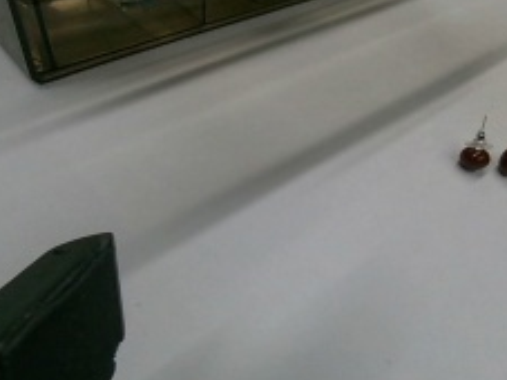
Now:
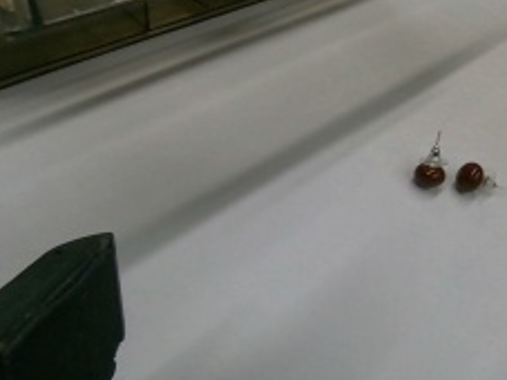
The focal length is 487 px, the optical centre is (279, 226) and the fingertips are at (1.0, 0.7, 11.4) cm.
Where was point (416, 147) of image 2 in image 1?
[461, 133]
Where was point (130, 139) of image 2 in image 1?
[192, 121]
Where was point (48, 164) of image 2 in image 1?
[118, 141]
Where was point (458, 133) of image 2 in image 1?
[501, 121]
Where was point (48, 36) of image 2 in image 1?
[115, 28]
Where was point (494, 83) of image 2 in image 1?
out of view
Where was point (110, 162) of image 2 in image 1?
[173, 141]
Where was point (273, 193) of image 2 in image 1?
[326, 172]
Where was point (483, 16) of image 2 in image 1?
out of view
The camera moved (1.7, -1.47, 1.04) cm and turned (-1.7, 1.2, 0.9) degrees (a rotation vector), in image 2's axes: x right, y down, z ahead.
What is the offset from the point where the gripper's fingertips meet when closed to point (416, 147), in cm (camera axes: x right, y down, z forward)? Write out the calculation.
Same point in image 1: (461, 133)
Lens distortion: small
Corrected for the turn = (461, 133) rotated by (1.7, -1.2, -0.9) degrees = (449, 116)
Disparity in x = 449 - 416 = 33 px
Pixels from centre = 449 - 279 = 170 px
Depth = (focal length * move right - pixels from centre * move ahead) / disparity = (487 * 1.7 - 170 * 1.04) / 33 = (827.9 - 176.8) / 33 = 651.1 / 33 = 19.7 cm
Right of the camera = (x - centre x) * depth / focal length = (416 - 279) * 19.7 / 487 = 5.5 cm
Down from the camera = (y - centre y) * depth / focal length = (147 - 226) * 19.7 / 487 = -3.2 cm
Offset = (right, down, depth) - fingertips = (5.5, -3.2, 19.7) - (1.0, 0.7, 11.4) = (4.5, -3.9, 8.3) cm
If I closed now, would that point be between the fingertips? no
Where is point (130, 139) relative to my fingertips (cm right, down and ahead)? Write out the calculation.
Same point in image 1: (192, 121)
Lens distortion: small
Corrected for the turn = (192, 121) rotated by (1.7, -1.2, -0.9) degrees = (179, 107)
Disparity in x = 179 - 130 = 49 px
Pixels from centre = 179 - 279 = -100 px
Depth = (focal length * move right - pixels from centre * move ahead) / disparity = (487 * 1.7 - (-100) * 1.04) / 49 = (827.9 - (-104)) / 49 = 931.9 / 49 = 19.0 cm
Right of the camera = (x - centre x) * depth / focal length = (130 - 279) * 19.0 / 487 = -5.8 cm
Down from the camera = (y - centre y) * depth / focal length = (139 - 226) * 19.0 / 487 = -3.4 cm
Offset = (right, down, depth) - fingertips = (-5.8, -3.4, 19.0) - (1.0, 0.7, 11.4) = (-6.8, -4.1, 7.6) cm
If I closed now, would that point be between the fingertips? no
